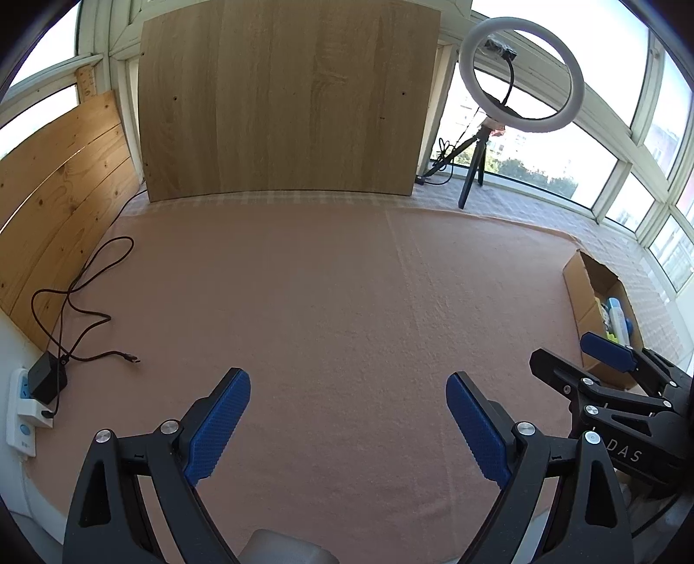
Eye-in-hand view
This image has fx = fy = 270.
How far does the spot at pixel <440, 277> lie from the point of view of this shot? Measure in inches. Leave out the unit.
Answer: 14.6
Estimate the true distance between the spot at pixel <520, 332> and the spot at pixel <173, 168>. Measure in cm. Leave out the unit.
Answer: 66.0
